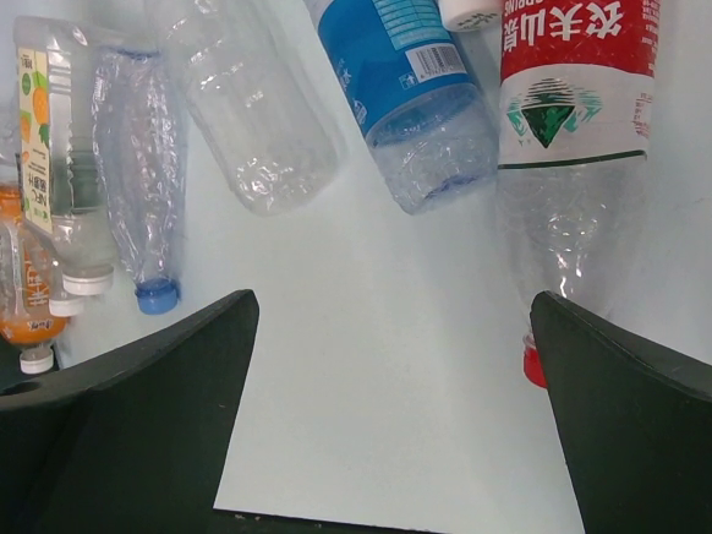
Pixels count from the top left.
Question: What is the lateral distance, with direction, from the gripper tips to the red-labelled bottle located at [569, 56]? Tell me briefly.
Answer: 6.6 cm to the right.

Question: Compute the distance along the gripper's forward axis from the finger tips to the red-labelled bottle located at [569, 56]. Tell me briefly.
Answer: Close to 8.5 cm.

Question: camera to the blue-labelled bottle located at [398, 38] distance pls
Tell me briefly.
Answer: About 22.0 cm from the camera.

